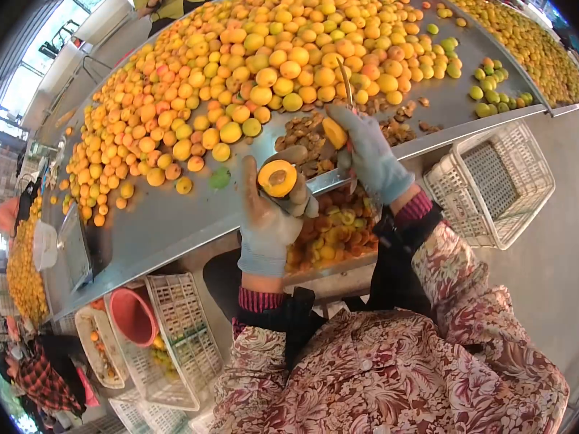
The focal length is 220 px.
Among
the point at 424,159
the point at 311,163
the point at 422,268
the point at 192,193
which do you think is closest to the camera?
the point at 422,268

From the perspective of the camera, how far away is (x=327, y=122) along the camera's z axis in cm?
27.6

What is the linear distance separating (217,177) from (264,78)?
0.770 ft

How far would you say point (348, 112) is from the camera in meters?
0.244

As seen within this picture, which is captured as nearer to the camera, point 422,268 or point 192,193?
point 422,268

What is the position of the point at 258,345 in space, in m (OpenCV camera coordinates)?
(-0.042, 0.168, 0.257)

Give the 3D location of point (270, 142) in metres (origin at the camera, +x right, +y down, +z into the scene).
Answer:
(-0.041, -0.163, 0.464)

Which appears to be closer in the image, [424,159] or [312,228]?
[312,228]

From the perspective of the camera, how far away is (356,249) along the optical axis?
62.3cm

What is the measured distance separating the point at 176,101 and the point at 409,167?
2.559ft

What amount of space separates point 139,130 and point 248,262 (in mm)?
488

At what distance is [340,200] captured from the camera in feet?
2.347

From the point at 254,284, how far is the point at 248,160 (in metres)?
0.152

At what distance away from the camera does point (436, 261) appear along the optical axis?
222 mm

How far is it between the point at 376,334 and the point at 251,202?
218 mm

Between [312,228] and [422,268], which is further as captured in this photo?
[312,228]

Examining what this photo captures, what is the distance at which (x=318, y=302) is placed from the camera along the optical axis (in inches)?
33.05

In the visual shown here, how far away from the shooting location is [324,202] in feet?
2.231

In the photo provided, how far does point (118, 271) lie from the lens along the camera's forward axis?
0.657 m

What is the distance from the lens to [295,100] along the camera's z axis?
0.426 metres

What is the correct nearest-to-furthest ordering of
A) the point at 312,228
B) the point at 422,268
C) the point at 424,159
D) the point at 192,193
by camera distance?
1. the point at 422,268
2. the point at 192,193
3. the point at 312,228
4. the point at 424,159

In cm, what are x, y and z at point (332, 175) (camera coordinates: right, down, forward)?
(7.1, -7.1, 36.5)

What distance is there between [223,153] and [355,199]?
1.468 feet
